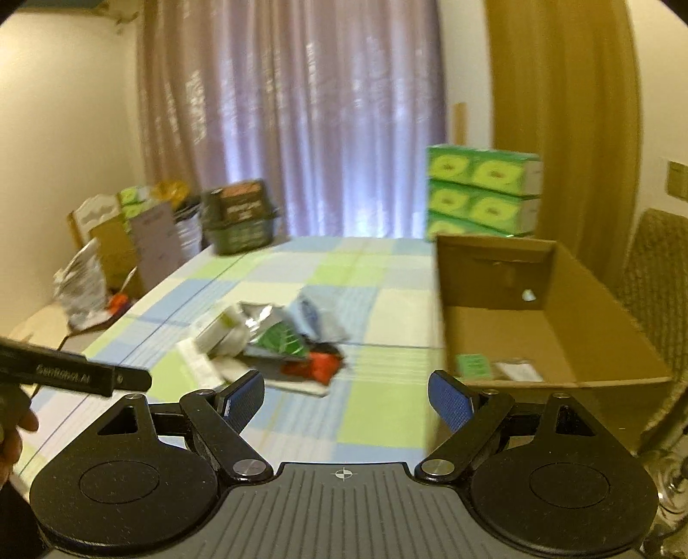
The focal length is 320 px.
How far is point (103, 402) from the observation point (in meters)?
0.343

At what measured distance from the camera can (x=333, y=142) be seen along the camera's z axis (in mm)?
1536

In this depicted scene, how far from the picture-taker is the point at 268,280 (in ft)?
2.166

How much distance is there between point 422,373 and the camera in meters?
0.396

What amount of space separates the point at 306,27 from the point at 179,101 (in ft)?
2.828

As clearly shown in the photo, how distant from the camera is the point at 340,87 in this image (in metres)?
1.384

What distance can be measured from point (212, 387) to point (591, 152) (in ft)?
3.287

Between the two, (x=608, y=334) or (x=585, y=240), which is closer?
(x=608, y=334)

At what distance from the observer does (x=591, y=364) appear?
0.304m

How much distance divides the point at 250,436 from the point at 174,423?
27.5 cm

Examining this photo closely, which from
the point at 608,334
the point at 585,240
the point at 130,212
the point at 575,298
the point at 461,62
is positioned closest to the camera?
the point at 608,334

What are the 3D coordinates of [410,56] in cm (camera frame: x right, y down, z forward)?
(33.0, -117.4, 122.6)

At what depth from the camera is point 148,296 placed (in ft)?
2.045

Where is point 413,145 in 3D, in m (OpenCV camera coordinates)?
(0.352, -0.759, 1.453)

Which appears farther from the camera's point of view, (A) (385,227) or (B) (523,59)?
(A) (385,227)

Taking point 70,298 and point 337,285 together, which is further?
point 70,298

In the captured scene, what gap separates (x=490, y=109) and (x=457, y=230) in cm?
33.4

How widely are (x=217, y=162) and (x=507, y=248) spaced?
167.4 cm

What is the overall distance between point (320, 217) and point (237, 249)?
99.5 centimetres

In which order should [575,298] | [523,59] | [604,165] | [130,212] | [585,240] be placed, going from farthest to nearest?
[130,212] > [585,240] > [604,165] > [523,59] > [575,298]

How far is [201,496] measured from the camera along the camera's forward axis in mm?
45

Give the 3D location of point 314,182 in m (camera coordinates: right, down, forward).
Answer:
(-0.148, -0.610, 1.639)

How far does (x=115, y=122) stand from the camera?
1469mm
